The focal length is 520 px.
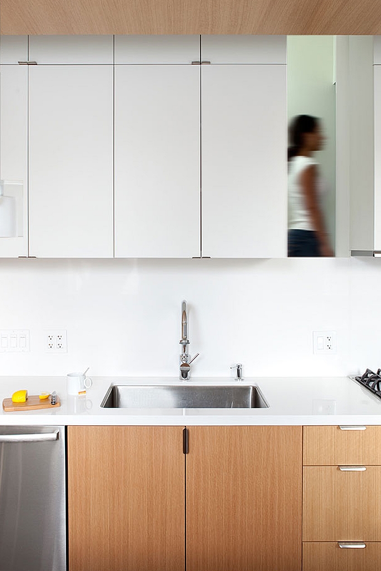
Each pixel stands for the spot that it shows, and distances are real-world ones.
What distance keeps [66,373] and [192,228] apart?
99 cm

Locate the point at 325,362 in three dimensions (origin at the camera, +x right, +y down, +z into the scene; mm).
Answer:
(680, 383, 2646)

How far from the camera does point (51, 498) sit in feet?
6.79

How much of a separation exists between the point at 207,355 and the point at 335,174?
3.65ft

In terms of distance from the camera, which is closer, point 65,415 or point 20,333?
point 65,415

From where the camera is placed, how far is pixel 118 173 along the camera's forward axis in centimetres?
227

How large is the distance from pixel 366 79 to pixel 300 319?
3.86ft

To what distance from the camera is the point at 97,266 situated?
2.60 m

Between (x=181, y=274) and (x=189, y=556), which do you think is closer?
(x=189, y=556)

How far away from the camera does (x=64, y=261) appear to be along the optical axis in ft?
8.50

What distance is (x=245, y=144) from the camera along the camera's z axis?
2.26m

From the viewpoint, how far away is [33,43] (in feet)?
7.33

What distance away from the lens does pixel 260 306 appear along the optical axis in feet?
8.61

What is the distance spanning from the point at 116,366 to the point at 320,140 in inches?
60.2

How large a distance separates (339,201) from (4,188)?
1.92 m

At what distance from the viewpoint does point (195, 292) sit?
2614 mm

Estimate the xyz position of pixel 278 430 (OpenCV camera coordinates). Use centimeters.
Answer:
(34, 56, 206)

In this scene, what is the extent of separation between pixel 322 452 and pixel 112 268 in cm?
128

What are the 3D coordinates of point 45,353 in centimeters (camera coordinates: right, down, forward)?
(-73, 34, 263)

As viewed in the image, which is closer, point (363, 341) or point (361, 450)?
point (361, 450)

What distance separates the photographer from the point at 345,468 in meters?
2.07
